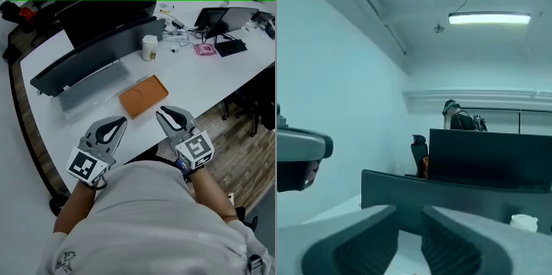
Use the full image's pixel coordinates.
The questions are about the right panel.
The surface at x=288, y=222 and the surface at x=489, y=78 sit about 13 feet from each other.
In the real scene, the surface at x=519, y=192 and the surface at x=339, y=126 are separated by 6 feet, point to point.
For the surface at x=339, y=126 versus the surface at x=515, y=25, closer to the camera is the surface at x=339, y=126.
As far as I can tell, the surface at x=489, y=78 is 10 feet from the camera.
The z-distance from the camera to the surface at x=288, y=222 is 3 feet.
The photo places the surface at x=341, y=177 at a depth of 5 feet.
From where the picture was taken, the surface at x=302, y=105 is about 4 feet away.
